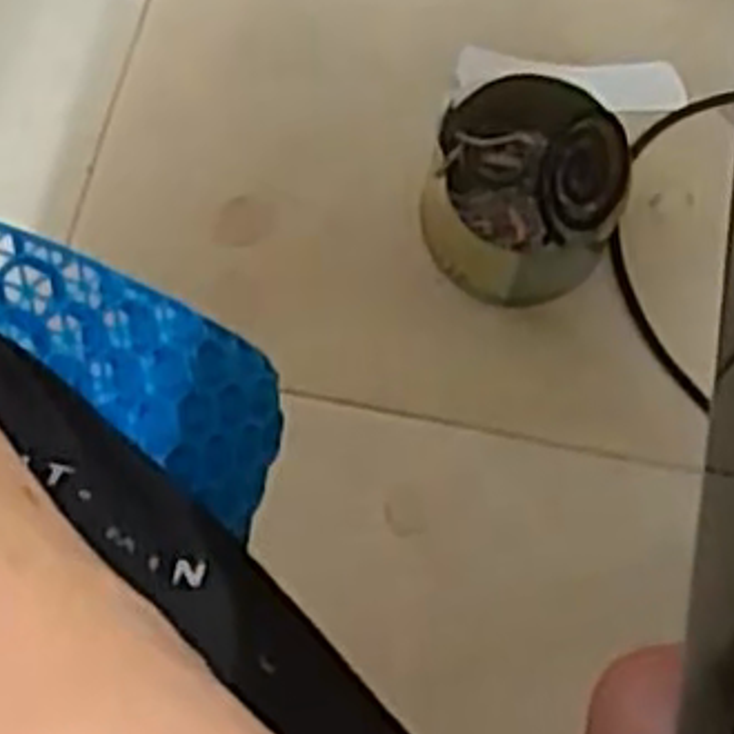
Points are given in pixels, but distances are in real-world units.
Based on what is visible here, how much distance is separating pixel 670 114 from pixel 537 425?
0.834 ft

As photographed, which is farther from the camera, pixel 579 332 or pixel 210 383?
pixel 579 332

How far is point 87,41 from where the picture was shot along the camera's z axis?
0.999 metres

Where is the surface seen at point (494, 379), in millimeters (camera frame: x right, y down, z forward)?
(89, 8, 957)

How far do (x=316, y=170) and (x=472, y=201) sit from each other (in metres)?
0.112

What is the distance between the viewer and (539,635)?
3.055ft

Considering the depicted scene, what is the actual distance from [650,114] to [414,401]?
27.4cm

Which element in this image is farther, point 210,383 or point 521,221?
point 521,221

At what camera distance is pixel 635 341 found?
0.939 metres

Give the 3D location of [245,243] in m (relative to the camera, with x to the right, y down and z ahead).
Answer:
(-0.084, -0.087, 0.971)

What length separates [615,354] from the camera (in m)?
0.941

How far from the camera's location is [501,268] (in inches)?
35.81

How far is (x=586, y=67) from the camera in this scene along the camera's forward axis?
100.6 cm

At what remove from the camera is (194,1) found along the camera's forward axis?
101.7 cm

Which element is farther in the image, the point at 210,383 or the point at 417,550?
the point at 417,550

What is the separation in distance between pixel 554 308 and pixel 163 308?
0.498m

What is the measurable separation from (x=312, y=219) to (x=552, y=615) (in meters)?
0.315

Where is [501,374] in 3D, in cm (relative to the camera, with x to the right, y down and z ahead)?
(9.4, 0.5, 95.7)

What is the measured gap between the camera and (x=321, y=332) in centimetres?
97.2

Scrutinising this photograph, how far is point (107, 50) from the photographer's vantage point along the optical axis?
1.002m

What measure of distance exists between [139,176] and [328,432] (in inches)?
8.77
